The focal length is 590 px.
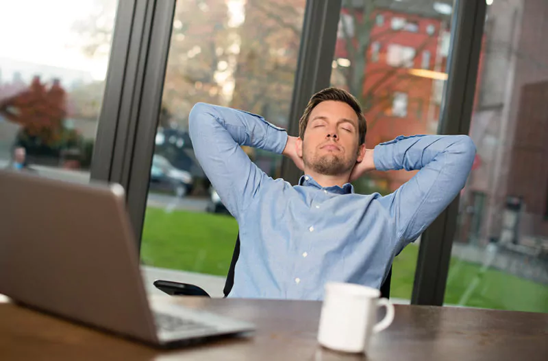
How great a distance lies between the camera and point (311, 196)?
213 cm

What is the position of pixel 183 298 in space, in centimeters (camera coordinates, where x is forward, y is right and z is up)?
(116, -18, -23)

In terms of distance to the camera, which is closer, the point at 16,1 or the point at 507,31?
the point at 16,1

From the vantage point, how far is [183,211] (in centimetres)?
297

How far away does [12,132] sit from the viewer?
2.69 meters

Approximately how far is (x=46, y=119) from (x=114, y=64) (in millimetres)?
403

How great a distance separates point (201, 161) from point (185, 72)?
85 centimetres

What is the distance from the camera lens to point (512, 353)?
1092 mm

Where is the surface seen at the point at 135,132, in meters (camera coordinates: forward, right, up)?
(2.73, -0.64, 0.22)

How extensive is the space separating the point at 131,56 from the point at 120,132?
348 millimetres

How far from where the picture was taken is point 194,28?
2.88 metres

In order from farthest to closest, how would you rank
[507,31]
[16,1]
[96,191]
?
[507,31]
[16,1]
[96,191]

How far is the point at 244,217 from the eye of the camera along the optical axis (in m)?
2.13

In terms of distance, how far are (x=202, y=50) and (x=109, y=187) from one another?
2286 mm

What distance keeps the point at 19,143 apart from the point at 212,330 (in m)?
2.13

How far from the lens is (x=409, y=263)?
3225 millimetres

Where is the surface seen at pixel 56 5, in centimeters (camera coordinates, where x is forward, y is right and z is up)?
(271, -100, 80)

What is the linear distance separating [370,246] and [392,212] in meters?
0.17

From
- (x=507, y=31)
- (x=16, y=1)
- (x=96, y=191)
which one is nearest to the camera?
(x=96, y=191)

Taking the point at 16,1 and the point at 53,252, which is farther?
the point at 16,1

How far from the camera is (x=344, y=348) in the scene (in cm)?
93

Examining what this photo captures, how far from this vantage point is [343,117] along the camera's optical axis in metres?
2.26

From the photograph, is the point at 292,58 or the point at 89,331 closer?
the point at 89,331
